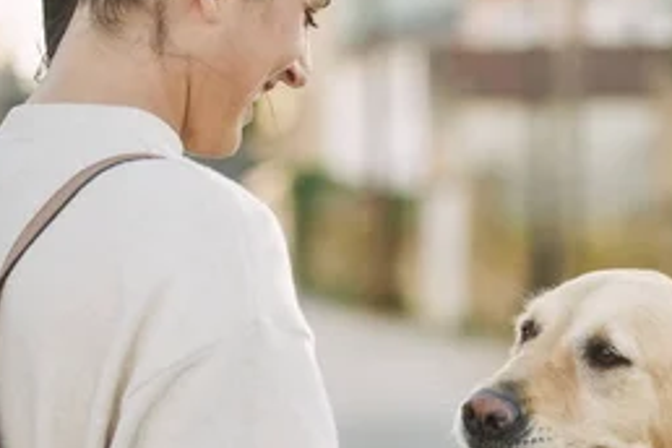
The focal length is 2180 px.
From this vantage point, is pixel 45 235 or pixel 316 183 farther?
pixel 316 183

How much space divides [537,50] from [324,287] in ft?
21.8

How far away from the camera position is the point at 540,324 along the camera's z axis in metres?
3.55

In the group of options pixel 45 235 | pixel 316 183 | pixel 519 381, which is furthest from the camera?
pixel 316 183

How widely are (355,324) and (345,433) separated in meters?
17.6

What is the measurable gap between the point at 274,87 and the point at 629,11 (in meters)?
56.5

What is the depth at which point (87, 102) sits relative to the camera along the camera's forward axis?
7.30 ft

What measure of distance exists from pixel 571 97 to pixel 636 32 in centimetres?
2676

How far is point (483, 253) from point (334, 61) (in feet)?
138

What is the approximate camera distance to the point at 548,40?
122 feet

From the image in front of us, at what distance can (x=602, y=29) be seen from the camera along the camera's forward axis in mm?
58499

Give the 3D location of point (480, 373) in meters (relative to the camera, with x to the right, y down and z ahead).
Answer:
(1.49, 1.54, 22.36)

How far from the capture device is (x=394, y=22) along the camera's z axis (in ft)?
235

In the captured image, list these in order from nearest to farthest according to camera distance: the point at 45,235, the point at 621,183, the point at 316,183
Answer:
the point at 45,235 → the point at 621,183 → the point at 316,183

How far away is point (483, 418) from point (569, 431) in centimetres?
16

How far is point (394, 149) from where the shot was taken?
66.3 meters

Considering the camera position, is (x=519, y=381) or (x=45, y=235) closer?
(x=45, y=235)

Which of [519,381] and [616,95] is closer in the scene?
[519,381]

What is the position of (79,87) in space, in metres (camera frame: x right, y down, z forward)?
(-0.26, -0.14, 2.24)

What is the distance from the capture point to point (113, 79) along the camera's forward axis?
2230 millimetres

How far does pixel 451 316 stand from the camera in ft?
109

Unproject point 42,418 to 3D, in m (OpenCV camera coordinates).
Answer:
(-0.28, 0.18, 2.09)

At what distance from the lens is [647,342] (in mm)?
3412
